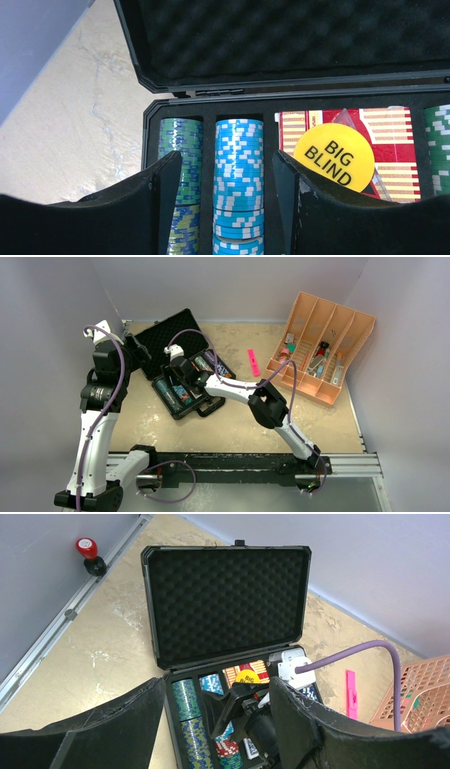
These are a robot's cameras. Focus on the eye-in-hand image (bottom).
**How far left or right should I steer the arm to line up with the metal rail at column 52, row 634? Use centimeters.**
32.7 centimeters to the left.

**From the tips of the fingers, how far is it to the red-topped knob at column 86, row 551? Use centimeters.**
44.9 centimeters.

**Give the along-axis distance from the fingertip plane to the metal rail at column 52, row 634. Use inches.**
8.8 inches.

